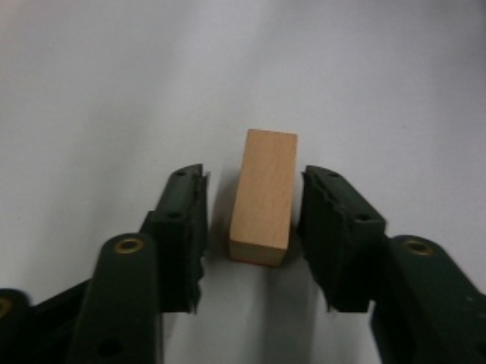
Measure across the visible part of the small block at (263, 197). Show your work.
Real span ≈ 1.5 cm
Edge pixels: (236, 195), (292, 200)
Span in the image = √((292 − 236)² + (200 − 195)²) = 56 px
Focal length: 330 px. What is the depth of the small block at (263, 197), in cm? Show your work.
Distance = focal length × real span / span in the image = 330 × 1.5 / 56 = 8.8 cm
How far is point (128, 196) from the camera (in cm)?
11.7
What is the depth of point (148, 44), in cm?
15.2
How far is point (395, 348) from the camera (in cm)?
6.2
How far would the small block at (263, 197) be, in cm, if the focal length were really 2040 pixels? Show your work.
Distance = focal length × real span / span in the image = 2040 × 1.5 / 56 = 54.6 cm
